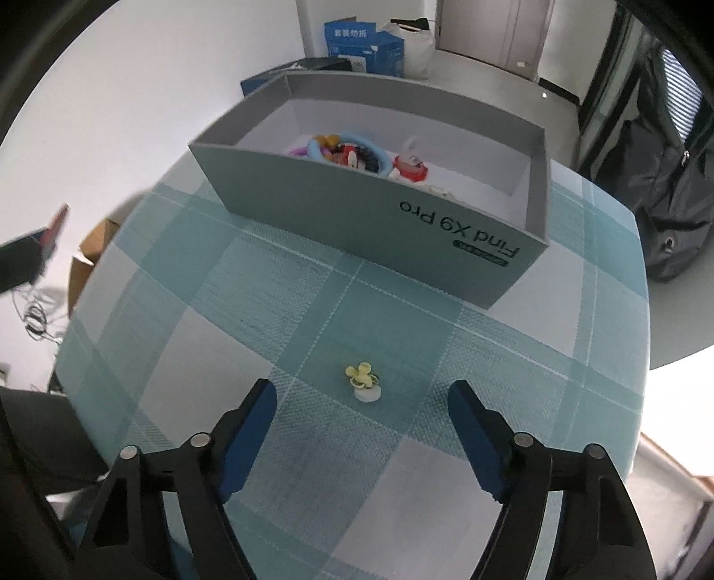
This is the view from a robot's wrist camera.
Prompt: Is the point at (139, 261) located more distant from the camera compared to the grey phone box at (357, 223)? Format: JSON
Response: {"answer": true}

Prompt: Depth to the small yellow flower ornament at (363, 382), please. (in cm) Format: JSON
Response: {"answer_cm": 11.9}

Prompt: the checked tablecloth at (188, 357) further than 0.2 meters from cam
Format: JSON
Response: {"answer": false}

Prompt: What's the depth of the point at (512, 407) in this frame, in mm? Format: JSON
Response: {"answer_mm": 117}

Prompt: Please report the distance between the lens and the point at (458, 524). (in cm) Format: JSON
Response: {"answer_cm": 9.7}

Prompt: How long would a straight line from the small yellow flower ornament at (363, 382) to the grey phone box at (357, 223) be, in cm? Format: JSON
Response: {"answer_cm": 7.1}

